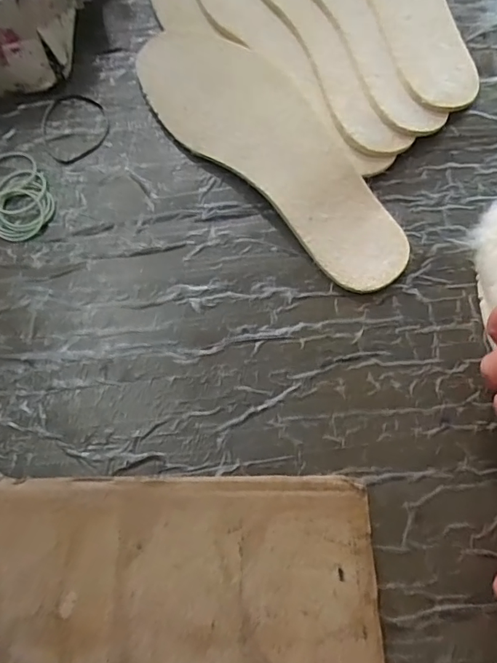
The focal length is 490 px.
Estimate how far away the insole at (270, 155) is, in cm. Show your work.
Edges: (147, 41), (404, 270)
Real size ≈ 26.6 cm
Size in pixels = sqrt((404 - 147)^2 + (270 - 41)^2) = 344 px
Depth = focal length * real size / size in pixels = 490 * 26.6 / 344 = 37.9 cm
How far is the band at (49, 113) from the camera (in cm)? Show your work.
Edges: (70, 94), (70, 165)
Real size ≈ 5.7 cm
Size in pixels = 165 - 94 = 71 px
Depth = focal length * real size / size in pixels = 490 * 5.7 / 71 = 39.3 cm
